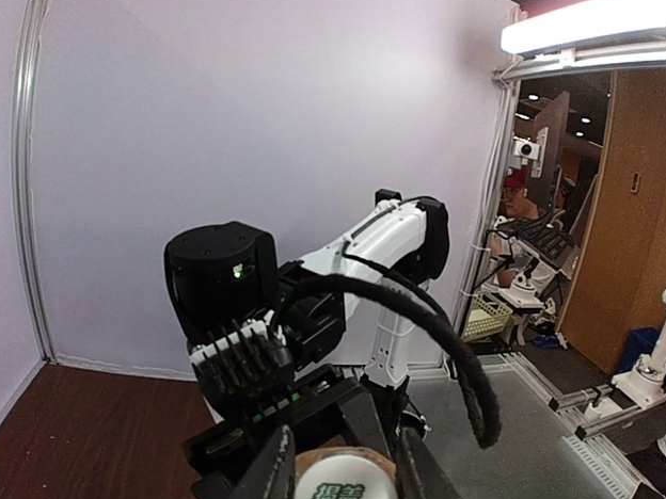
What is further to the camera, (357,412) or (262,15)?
(262,15)

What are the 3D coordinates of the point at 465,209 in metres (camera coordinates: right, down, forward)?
(0.293, -0.089, 0.755)

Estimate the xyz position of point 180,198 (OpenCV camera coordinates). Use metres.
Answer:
(-0.296, -0.100, 0.655)

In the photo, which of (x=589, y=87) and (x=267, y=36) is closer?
(x=267, y=36)

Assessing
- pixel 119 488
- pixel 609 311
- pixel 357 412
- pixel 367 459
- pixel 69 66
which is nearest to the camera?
pixel 367 459

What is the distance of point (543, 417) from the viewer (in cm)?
67.8

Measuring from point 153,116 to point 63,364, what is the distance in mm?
592

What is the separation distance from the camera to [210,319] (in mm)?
210

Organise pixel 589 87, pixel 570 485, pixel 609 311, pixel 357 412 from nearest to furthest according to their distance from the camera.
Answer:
pixel 357 412 < pixel 570 485 < pixel 609 311 < pixel 589 87

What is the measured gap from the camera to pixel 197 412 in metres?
0.622

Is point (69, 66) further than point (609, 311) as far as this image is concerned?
No

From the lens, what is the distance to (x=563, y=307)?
2.716 m

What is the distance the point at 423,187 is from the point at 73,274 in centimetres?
78.7

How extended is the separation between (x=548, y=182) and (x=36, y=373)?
46.06 inches

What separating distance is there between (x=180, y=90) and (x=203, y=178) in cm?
17.9

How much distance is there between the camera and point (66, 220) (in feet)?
2.030

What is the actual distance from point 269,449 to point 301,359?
19.3cm

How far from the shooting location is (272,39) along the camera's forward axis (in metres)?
0.595

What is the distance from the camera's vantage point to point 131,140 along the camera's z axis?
60.5cm

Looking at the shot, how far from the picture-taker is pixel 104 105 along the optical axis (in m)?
0.573

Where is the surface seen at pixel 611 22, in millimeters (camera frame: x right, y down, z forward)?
(376, -314, 321)

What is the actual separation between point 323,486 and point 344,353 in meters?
0.797

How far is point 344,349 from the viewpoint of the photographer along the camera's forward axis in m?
0.835
